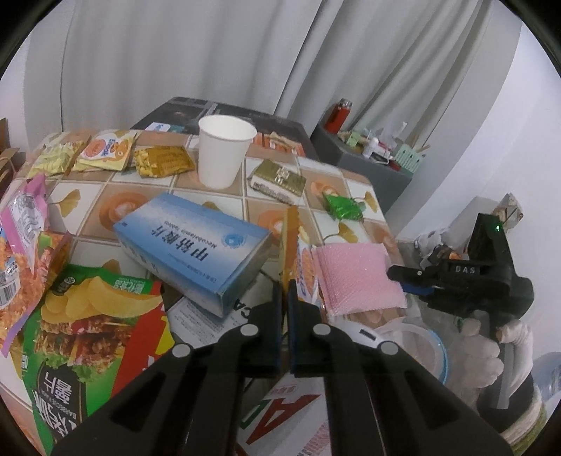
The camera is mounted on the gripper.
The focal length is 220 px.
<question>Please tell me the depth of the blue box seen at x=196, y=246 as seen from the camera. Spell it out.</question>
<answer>Fourteen centimetres</answer>
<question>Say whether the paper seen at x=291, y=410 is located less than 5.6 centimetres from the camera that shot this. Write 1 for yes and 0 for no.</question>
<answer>0</answer>
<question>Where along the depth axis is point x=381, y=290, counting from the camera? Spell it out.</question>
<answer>Twenty-one centimetres</answer>
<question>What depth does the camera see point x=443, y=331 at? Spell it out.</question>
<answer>Eighty-eight centimetres</answer>
